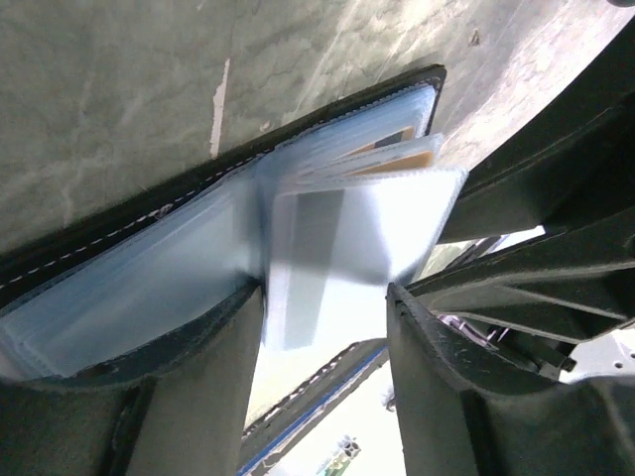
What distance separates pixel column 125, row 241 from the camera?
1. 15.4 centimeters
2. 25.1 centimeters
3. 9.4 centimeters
3. 9.4 centimeters
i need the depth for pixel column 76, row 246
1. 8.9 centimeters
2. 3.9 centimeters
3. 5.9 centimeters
1. 8.9 centimeters
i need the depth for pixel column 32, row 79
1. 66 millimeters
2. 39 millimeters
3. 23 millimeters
1. 66 millimeters
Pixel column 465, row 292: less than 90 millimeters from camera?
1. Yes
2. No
2. No
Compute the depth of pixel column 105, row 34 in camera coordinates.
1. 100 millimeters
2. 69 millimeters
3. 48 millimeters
2. 69 millimeters
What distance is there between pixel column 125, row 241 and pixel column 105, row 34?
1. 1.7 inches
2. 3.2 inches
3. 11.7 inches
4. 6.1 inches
1. 1.7 inches
